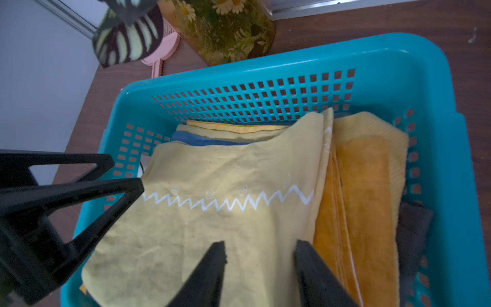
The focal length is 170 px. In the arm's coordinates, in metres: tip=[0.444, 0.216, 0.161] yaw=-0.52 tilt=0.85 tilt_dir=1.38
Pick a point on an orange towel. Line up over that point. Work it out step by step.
Orange towel: at (364, 199)
Spot straight below the gripper: (249, 252)
Error right in the image: about 0.071 m
Error up in the image: about 0.029 m
Image right, in the arm's axes = (cos(yaw), sin(yaw)) = (cos(-0.52), sin(-0.52)) = (0.868, -0.497)
Image up, in the arm's axes = (-sin(yaw), cos(yaw)) = (0.497, 0.868)
Move = error right * image right + error up * image up = 0.071 * (0.868, -0.497) + 0.029 * (0.497, 0.868) = (0.076, -0.010) m
New position = tip + move = (0.444, 0.216) + (0.076, -0.010) = (0.520, 0.206) m
Length of the move = sqrt(0.076^2 + (-0.010)^2) = 0.077 m
Lined up already (within 0.02 m)? 0.077 >= 0.02, so no
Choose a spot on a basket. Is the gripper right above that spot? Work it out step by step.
Basket: at (265, 66)
Spot straight below the gripper: (249, 252)
Error right in the image: about 0.006 m
Error up in the image: about 0.137 m
Image right, in the arm's axes = (cos(yaw), sin(yaw)) = (cos(-0.52), sin(-0.52)) = (0.868, -0.497)
Image up, in the arm's axes = (-sin(yaw), cos(yaw)) = (0.497, 0.868)
Move = error right * image right + error up * image up = 0.006 * (0.868, -0.497) + 0.137 * (0.497, 0.868) = (0.073, 0.116) m
New position = tip + move = (0.444, 0.216) + (0.073, 0.116) = (0.517, 0.332) m
Length of the move = sqrt(0.073^2 + 0.116^2) = 0.137 m
Lined up (within 0.02 m)? 0.137 >= 0.02, so no
